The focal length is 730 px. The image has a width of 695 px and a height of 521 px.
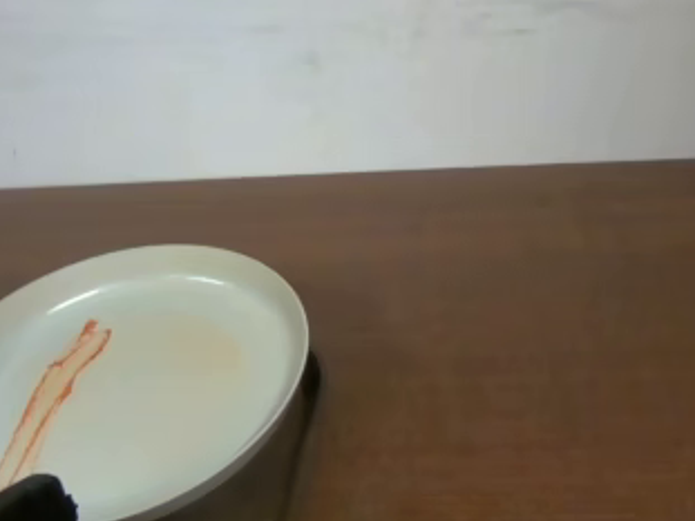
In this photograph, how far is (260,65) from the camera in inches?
22.83

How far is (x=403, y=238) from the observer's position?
51.3 cm

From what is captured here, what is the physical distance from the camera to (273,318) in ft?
1.331

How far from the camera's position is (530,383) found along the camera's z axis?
365 millimetres

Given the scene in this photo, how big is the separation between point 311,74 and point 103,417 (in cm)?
32.0

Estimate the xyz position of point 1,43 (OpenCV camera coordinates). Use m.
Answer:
(-0.271, -0.171, 0.592)

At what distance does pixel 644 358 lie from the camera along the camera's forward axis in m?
0.370

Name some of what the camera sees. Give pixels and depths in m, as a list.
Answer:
- wall [374, 5]: 0.544 m

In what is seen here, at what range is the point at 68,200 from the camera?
2.077ft

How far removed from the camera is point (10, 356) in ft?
1.314

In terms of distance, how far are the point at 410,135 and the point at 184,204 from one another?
19.2cm

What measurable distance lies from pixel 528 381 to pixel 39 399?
0.249 metres

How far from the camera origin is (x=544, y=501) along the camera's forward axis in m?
0.300

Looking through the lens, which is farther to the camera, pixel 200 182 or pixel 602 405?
pixel 200 182

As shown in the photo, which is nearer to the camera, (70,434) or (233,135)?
(70,434)

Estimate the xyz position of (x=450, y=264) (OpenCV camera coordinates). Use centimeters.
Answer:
(6.9, 0.3, 47.6)

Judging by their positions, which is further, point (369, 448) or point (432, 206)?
point (432, 206)

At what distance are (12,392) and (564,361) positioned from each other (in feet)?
0.936
